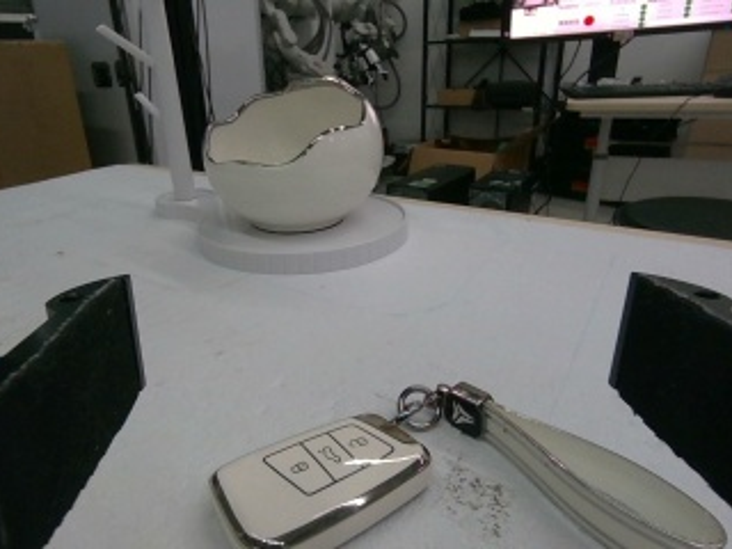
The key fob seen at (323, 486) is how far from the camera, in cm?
That's 14.9 cm.
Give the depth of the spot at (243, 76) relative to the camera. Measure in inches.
100.1 in or so.
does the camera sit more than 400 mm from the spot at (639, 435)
No
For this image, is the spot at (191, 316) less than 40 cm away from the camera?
Yes
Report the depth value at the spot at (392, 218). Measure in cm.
Its depth is about 39.1 cm.
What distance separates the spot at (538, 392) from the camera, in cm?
21.6 cm.
